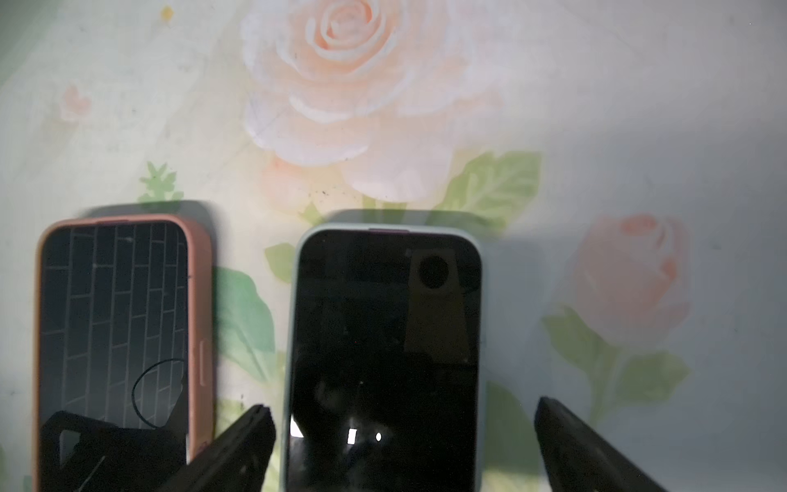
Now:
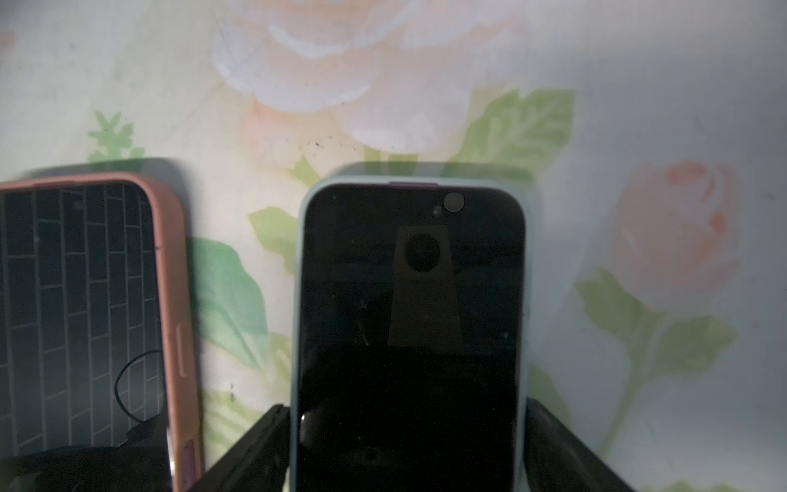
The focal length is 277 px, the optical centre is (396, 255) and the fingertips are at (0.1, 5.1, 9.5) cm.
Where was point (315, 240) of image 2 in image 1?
[307, 275]
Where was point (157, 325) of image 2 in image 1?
[178, 338]
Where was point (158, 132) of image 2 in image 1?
[195, 179]
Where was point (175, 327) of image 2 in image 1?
[198, 343]
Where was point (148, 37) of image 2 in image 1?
[193, 105]
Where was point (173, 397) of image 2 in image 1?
[193, 402]
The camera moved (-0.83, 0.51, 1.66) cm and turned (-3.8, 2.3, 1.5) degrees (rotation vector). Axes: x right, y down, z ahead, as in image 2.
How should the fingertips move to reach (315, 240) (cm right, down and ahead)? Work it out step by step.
Same point in image 1: (307, 275)
Lens distortion: small, but non-square pixels can throw off triangulation
Depth by eye ≈ 8.6 cm
Right of the camera = (x − centre x) × depth / focal length = (315 − 396) × 8.6 / 277 = -2.5 cm
Down from the camera = (y − centre y) × depth / focal length = (240 − 255) × 8.6 / 277 = -0.5 cm
From the fingertips = (right, down, depth) − fingertips = (-2.5, -0.5, 8.6) − (0.1, 5.1, 9.5) = (-2.6, -5.6, -0.9) cm
Between the fingers? no
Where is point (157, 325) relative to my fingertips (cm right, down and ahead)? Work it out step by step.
Same point in image 1: (178, 338)
Lens distortion: small
Without the rotation = (178, 338) rotated by (3.8, -2.3, -1.5) degrees = (166, 327)
Parallax in x = 166 − 157 = 9 px, too small to triangulate
Depth by eye ≈ 9.5 cm
Right of the camera ≈ -8.3 cm
Down from the camera ≈ 2.2 cm
From the fingertips = (right, down, depth) − fingertips = (-8.3, 2.2, 9.5) − (0.1, 5.1, 9.5) = (-8.4, -2.9, 0.0) cm
Between the fingers? no
